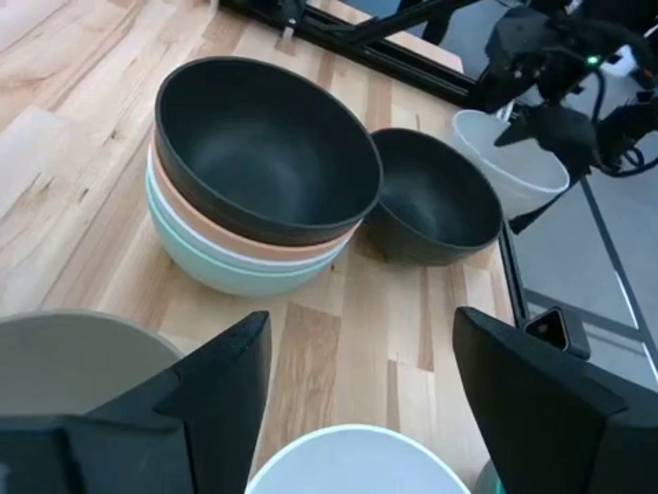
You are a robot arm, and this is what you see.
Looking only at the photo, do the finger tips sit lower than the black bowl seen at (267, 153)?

yes

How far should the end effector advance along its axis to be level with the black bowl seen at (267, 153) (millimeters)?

258

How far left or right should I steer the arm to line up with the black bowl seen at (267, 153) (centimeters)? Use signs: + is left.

+5.2

